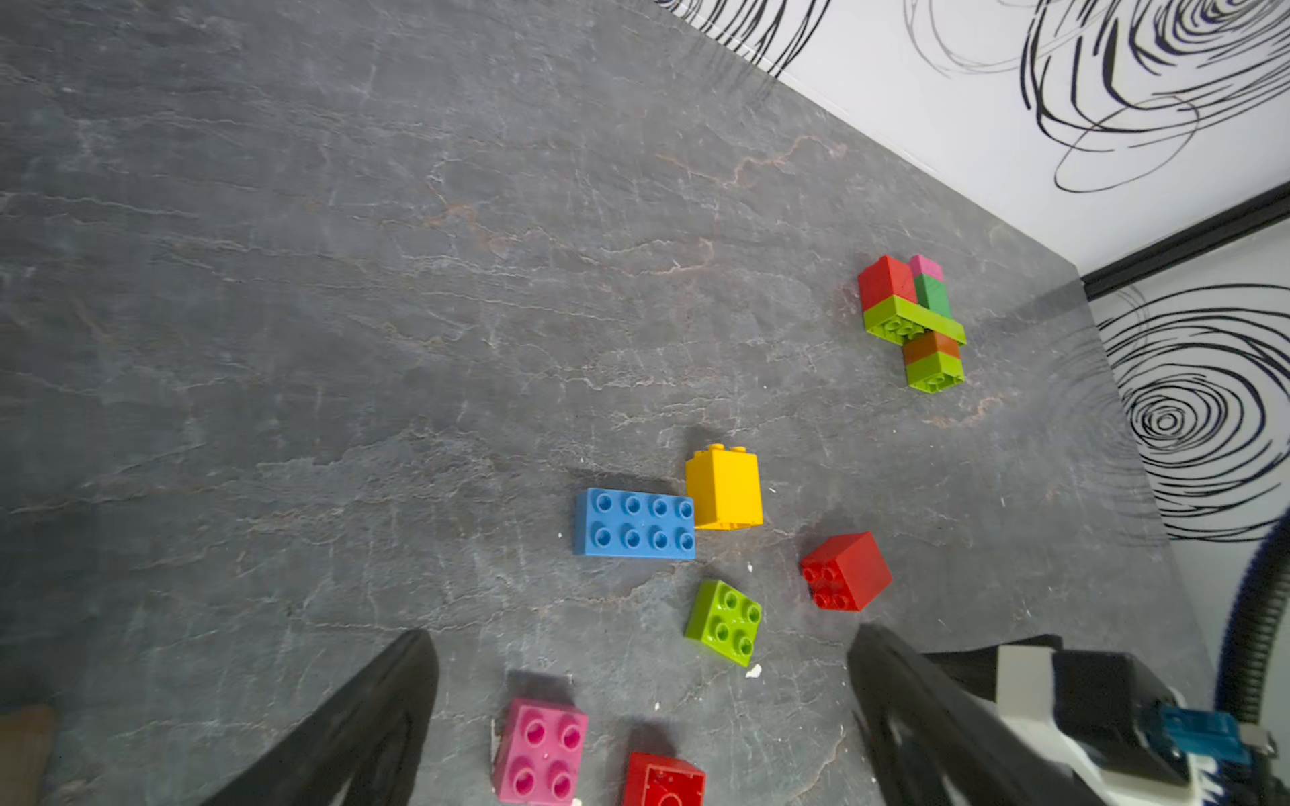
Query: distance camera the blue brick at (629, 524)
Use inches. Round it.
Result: The depth is 9 inches.
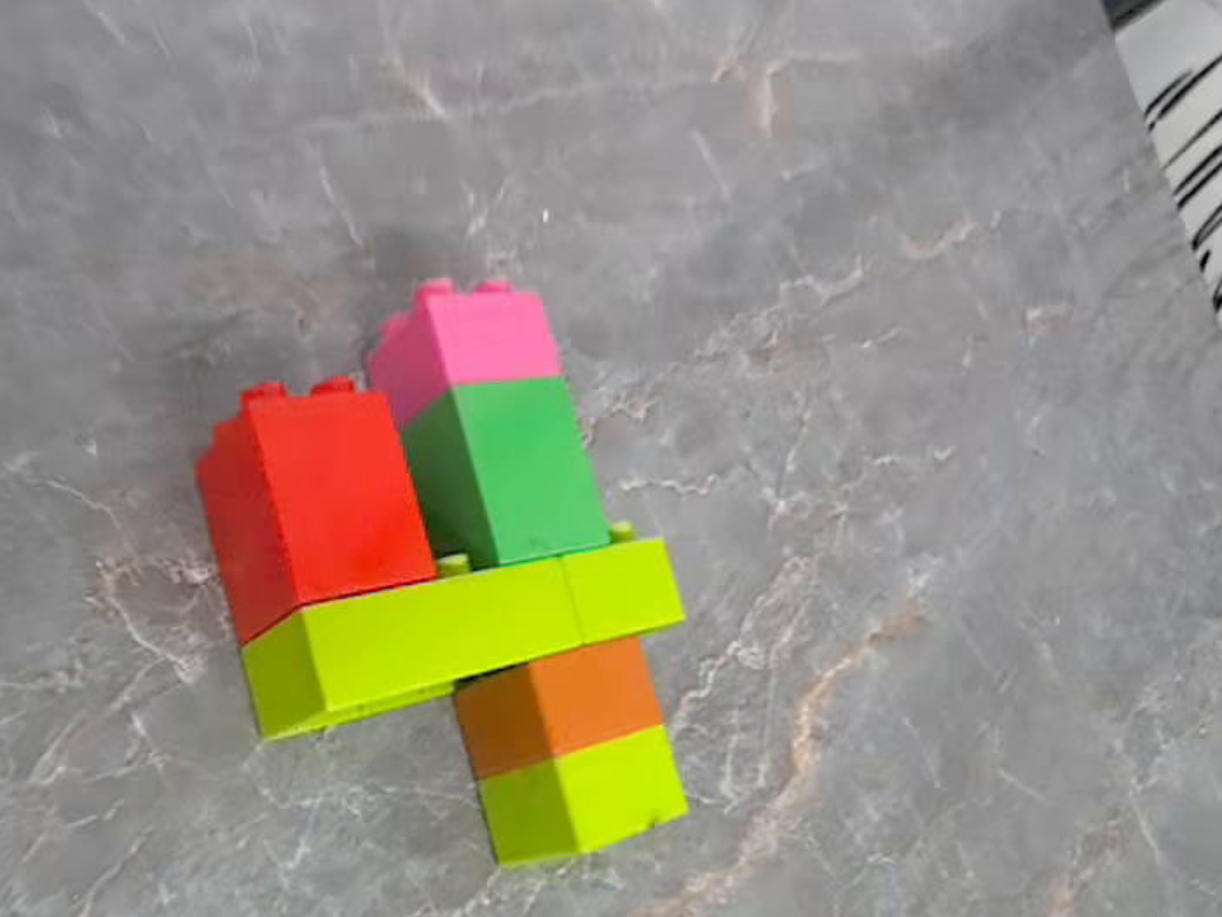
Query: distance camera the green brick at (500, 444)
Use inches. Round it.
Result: The depth is 10 inches.
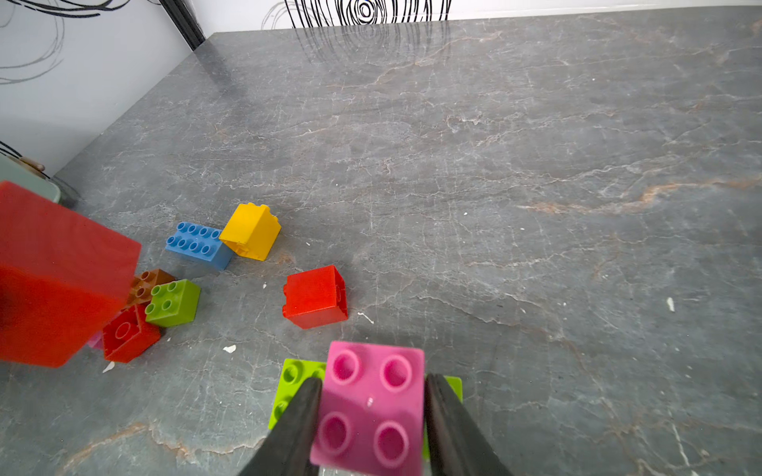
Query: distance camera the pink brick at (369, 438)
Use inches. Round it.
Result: The depth is 3 inches.
